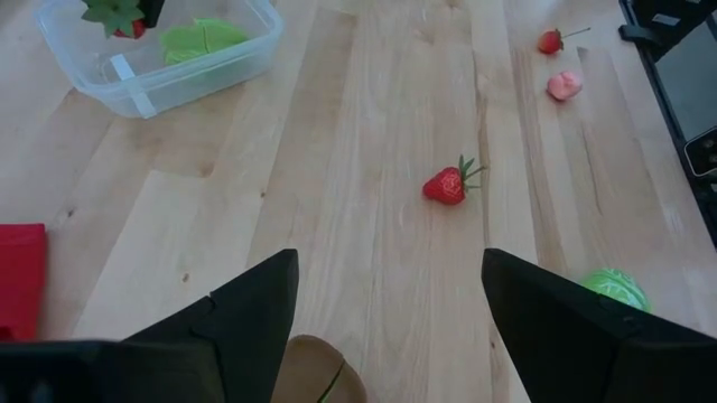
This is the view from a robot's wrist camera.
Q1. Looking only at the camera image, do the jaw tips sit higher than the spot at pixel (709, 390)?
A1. yes

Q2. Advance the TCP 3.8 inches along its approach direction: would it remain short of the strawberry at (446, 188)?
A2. yes

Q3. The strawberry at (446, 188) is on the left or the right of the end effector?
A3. right

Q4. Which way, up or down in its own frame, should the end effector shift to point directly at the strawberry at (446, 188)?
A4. down

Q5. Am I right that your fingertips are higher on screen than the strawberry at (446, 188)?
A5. no

